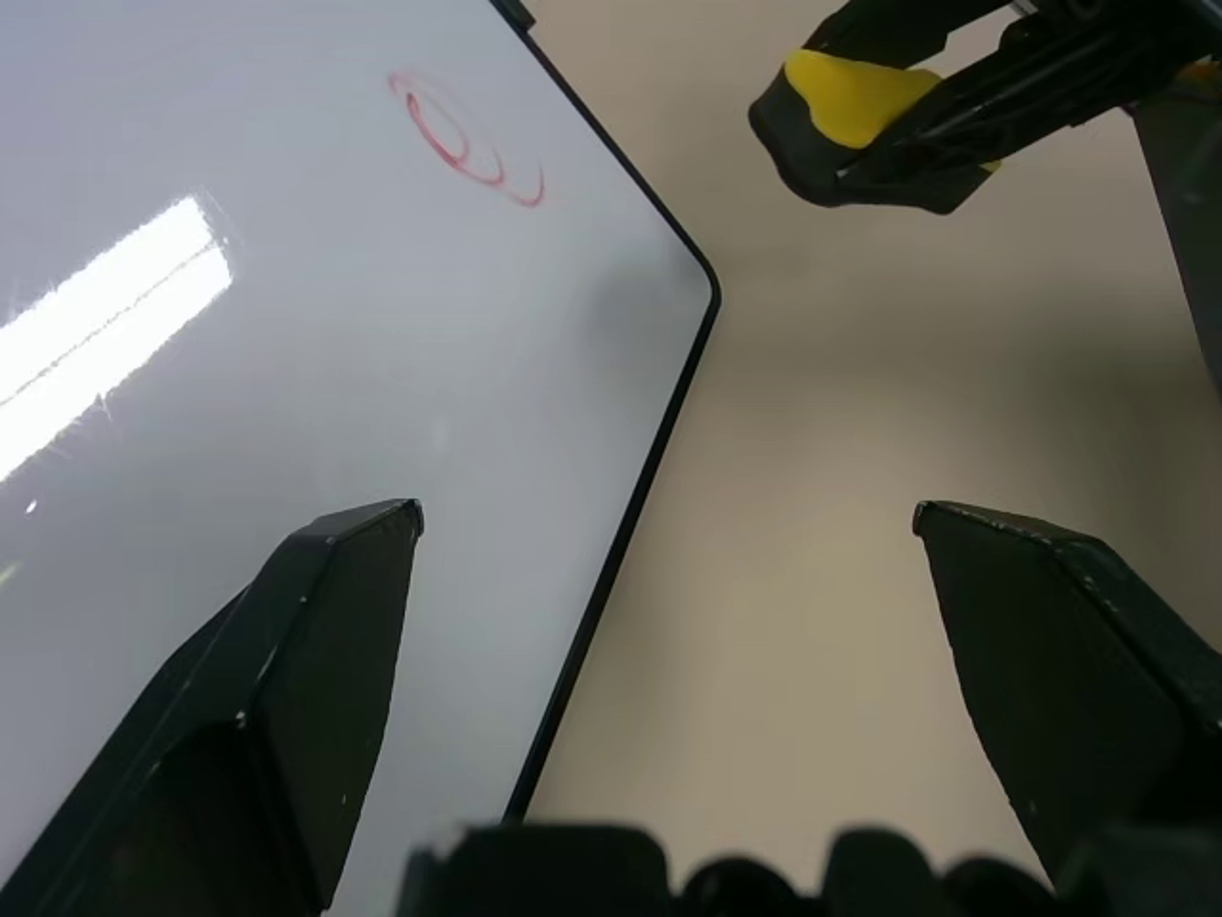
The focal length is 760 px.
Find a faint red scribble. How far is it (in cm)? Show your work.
Location: (426, 100)
Endpoints: (389, 76), (539, 203)
Size in the image = sqrt((539 - 389)^2 + (203 - 76)^2) = 197 px
Actual size ≈ 5.2 cm
Depth = focal length * actual size / size in the image = 760 * 5.2 / 197 = 20.1 cm
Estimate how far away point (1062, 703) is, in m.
0.072
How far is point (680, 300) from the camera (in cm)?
26.2
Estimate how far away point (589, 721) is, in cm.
17.3
